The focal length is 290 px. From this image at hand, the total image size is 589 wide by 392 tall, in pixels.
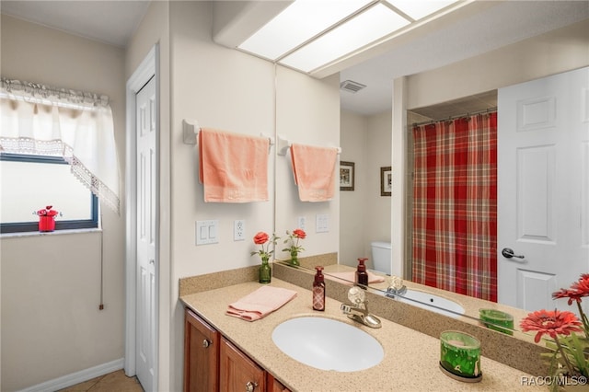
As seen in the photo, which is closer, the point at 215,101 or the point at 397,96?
the point at 397,96

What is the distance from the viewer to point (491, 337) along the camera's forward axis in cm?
92

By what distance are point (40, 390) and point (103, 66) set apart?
90.0 inches

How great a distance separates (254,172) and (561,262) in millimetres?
1300

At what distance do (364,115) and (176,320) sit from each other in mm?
1362

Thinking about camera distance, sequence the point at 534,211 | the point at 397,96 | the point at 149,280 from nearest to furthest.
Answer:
the point at 534,211 < the point at 397,96 < the point at 149,280

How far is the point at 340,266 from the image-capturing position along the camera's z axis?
57.6 inches

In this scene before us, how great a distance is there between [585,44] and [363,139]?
0.72m

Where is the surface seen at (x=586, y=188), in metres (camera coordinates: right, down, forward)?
(0.76, -0.02, 0.76)

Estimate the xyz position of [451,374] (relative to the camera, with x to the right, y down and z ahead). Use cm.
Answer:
(44, 50, 82)

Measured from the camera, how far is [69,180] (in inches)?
84.4

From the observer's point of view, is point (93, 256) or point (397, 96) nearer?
point (397, 96)

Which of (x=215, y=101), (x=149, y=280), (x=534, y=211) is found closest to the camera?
(x=534, y=211)

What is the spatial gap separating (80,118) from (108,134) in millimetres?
188

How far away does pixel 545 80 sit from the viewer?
814 millimetres

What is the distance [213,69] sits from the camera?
1.57 meters

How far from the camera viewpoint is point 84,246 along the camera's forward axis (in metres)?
2.11

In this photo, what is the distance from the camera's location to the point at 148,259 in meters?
1.93

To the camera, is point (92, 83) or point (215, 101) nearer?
point (215, 101)

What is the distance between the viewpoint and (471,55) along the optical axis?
38.4 inches

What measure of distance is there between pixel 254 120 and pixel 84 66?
1.42 meters

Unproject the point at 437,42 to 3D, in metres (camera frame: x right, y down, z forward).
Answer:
(0.54, -0.58, 1.10)

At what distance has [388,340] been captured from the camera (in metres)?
1.03
